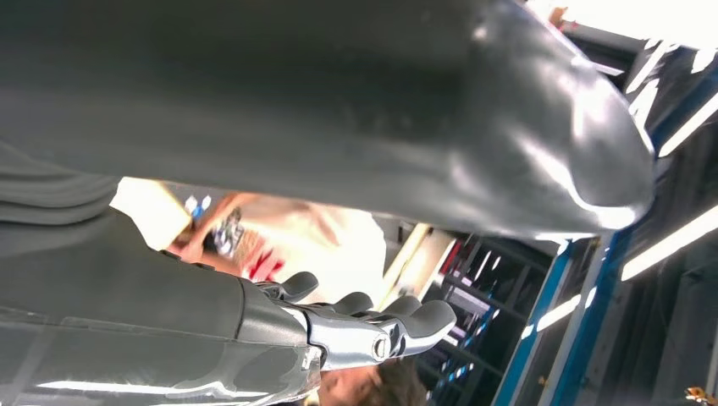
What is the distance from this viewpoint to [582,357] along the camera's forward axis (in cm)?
331.9
